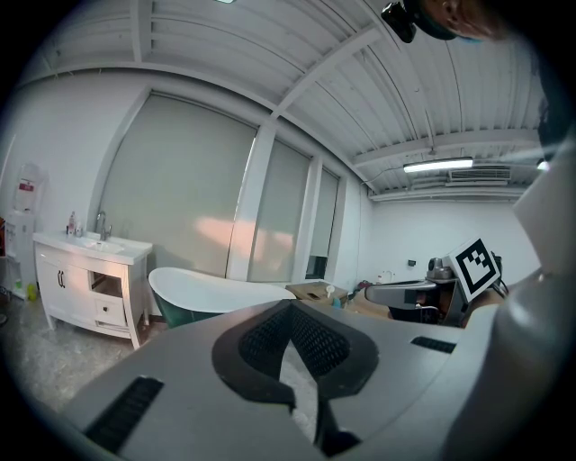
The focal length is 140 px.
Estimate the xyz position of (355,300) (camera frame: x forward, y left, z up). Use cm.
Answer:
(126.7, -71.5, -73.2)

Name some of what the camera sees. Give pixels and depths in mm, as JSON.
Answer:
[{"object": "bathtub", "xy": [211, 294], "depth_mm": 1150}]

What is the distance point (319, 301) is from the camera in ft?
4.063

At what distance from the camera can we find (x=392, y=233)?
2840 mm

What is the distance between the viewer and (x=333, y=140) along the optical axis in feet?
6.478

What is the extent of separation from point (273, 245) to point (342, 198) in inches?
66.97

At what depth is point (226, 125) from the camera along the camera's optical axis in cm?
137.5

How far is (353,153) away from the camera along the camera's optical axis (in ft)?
7.313

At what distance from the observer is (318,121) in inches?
65.62

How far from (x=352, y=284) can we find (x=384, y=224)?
1.720 m

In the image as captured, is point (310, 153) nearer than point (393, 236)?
Yes

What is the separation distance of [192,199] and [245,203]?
0.583 m

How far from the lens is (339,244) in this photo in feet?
8.071

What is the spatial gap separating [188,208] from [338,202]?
252.3 centimetres

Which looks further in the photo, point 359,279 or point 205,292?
point 359,279

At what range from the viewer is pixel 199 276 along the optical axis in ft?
3.717

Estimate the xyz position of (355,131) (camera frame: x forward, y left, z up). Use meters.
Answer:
(1.724, -1.058, 1.568)
